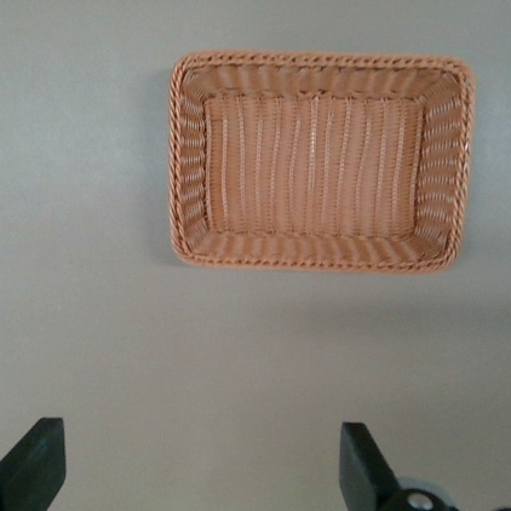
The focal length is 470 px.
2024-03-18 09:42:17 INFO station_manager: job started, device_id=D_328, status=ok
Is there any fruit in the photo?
No, there isn't any.

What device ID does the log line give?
The device ID in the log line is D_328.

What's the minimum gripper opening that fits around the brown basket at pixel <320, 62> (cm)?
24.3 centimetres

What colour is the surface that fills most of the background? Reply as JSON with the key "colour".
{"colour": "grey"}

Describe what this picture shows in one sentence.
An empty brown woven basket sits on a plain grey surface, with two dark gripper fingers at the bottom edge of the view.

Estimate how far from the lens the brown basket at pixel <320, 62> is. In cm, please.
52.2 centimetres

